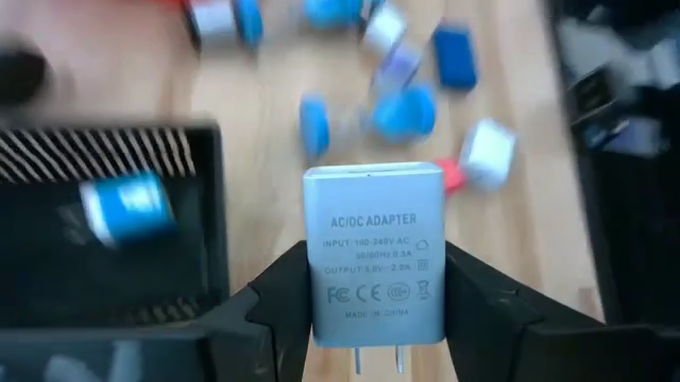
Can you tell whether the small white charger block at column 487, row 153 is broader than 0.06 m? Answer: No
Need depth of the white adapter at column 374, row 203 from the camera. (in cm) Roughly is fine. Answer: Somewhere near 8 cm.
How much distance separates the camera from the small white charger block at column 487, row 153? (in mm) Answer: I'd estimate 287 mm.
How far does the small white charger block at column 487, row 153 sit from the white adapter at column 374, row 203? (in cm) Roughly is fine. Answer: approx 23 cm
